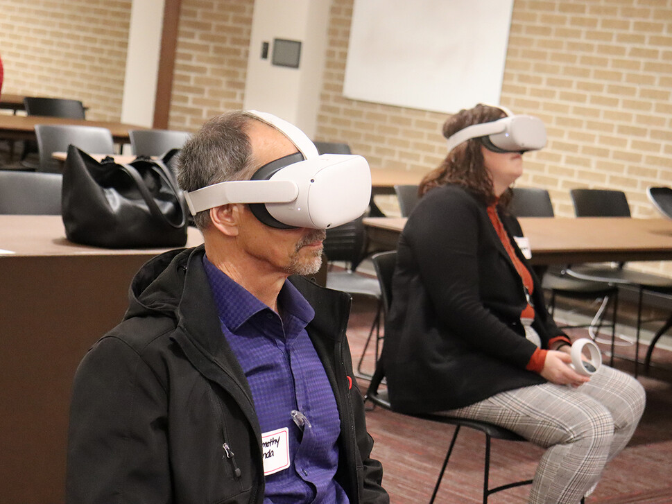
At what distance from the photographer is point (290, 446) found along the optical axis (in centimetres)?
143

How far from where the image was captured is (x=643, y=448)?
379 cm

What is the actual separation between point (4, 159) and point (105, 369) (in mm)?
9034

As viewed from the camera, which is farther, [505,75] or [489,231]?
[505,75]

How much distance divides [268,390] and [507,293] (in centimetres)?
138

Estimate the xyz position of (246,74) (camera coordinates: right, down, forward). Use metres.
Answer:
(-0.79, -1.57, 7.75)

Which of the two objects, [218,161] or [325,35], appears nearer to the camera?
[218,161]

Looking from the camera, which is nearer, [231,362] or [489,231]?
[231,362]

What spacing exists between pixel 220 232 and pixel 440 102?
228 inches

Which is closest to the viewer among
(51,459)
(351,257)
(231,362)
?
(231,362)

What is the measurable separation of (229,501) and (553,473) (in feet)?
4.37

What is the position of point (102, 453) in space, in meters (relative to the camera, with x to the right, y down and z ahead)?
(-0.33, 0.28, 1.23)

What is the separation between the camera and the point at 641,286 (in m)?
4.81

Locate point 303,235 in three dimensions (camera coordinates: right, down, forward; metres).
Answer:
(-0.05, -0.03, 1.43)

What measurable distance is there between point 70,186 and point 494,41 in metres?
5.01

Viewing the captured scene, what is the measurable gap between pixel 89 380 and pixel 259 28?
6.73 metres

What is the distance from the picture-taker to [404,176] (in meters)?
5.88

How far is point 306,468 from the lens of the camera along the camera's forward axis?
57.6 inches

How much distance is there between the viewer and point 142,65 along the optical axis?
7.85 meters

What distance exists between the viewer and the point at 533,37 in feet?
21.5

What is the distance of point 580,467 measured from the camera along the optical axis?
7.75 ft

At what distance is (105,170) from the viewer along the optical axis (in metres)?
2.38

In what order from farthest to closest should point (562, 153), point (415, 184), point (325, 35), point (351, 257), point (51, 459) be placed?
point (325, 35) > point (562, 153) > point (415, 184) > point (351, 257) > point (51, 459)
